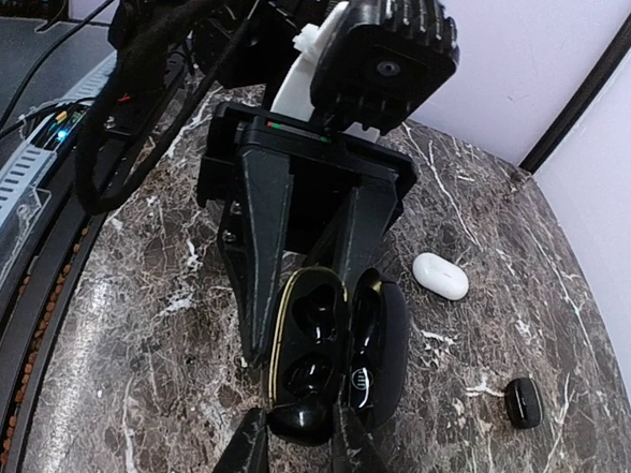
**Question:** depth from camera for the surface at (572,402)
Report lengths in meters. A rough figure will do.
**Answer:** Roughly 0.34 m.

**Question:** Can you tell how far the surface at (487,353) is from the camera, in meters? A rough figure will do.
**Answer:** It's roughly 0.34 m from the lens.

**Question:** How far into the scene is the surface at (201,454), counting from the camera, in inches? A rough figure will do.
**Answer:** Around 8 in.

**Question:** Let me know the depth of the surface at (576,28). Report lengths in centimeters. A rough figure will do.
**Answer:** Roughly 50 cm from the viewpoint.

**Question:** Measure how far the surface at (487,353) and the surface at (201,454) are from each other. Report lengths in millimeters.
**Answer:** About 288 mm, straight-line.

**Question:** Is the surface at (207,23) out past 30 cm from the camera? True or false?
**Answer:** False.

